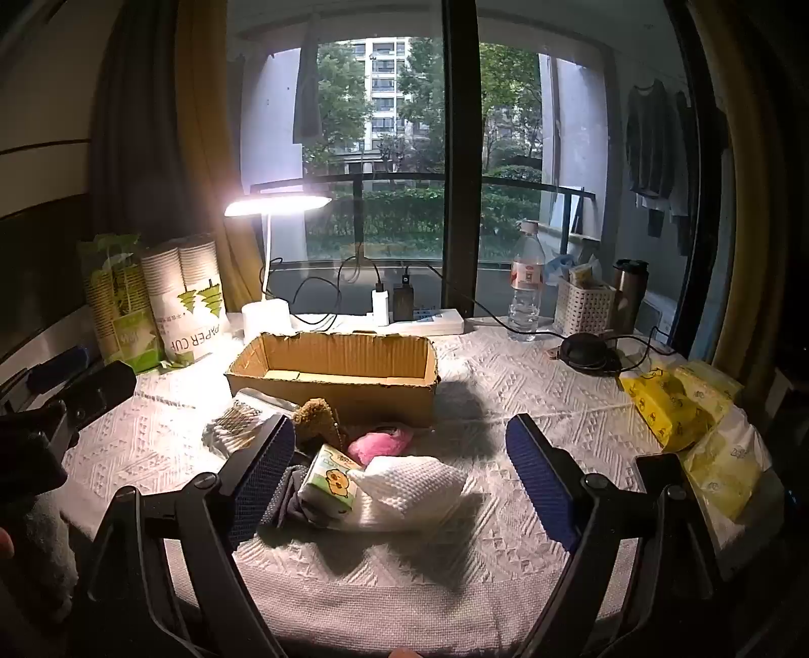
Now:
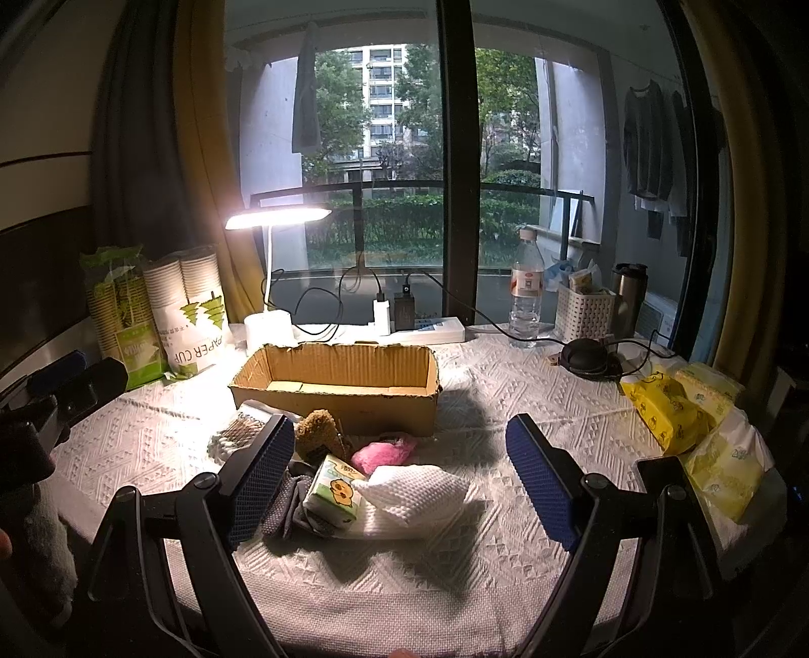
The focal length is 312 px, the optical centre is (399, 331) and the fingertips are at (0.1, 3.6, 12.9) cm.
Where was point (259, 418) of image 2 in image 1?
[255, 406]
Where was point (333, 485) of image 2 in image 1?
[329, 475]
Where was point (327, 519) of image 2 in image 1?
[323, 510]
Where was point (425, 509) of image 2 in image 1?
[422, 500]
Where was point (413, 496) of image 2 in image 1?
[410, 487]
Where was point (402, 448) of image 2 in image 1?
[399, 439]
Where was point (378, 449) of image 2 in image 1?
[375, 439]
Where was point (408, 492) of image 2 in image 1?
[405, 483]
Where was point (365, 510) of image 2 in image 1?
[361, 501]
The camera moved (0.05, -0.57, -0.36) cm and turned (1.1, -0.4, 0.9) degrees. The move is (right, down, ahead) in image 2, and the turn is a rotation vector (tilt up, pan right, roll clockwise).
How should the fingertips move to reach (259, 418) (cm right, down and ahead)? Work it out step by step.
In image 1: (255, 406)
Lens distortion: too large to triangulate
Depth by eye ≈ 29.9 cm
Right of the camera ≈ -14.9 cm
Down from the camera ≈ 9.3 cm
Offset = (right, down, depth) - fingertips = (-14.9, 9.3, 29.9) - (0.1, 3.6, 12.9) = (-15.0, 5.7, 17.0) cm
Would the fingertips close on that exact spot? no
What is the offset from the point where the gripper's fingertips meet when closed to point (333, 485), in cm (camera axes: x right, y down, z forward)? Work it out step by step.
In image 1: (329, 475)
Lens distortion: too large to triangulate
Depth by eye ≈ 24.9 cm
Right of the camera ≈ -5.8 cm
Down from the camera ≈ 13.7 cm
Offset = (right, down, depth) - fingertips = (-5.8, 13.7, 24.9) - (0.1, 3.6, 12.9) = (-5.9, 10.1, 12.0) cm
Would the fingertips close on that exact spot? no
